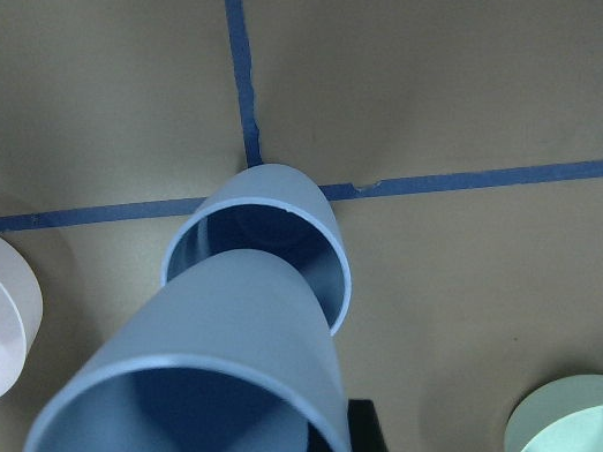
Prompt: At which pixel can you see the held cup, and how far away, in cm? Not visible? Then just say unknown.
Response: (219, 367), 11.5 cm

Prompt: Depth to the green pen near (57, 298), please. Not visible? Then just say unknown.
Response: unknown

